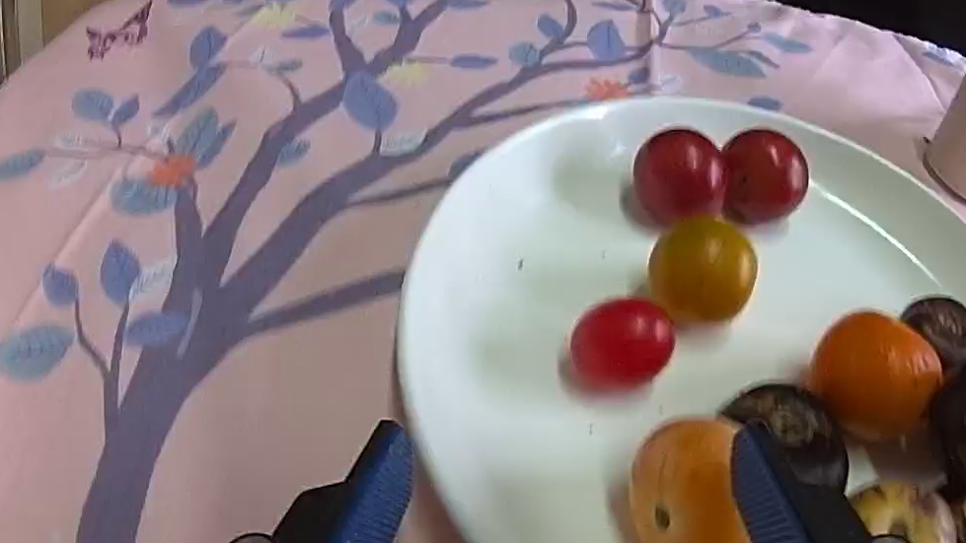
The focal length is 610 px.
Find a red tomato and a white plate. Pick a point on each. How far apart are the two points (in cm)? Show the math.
Red tomato: at (620, 346), depth ≈ 17.7 cm
White plate: at (532, 235), depth ≈ 22.7 cm
Gap across the image ≈ 4.7 cm
Depth gap = 22.7 - 17.7 = 5.0 cm
Total distance = sqrt(gap across the image^2 + depth gap^2) = sqrt(4.7^2 + 5.0^2) = 6.9 cm
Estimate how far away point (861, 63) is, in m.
0.420
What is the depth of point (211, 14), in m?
0.332
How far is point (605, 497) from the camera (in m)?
0.166
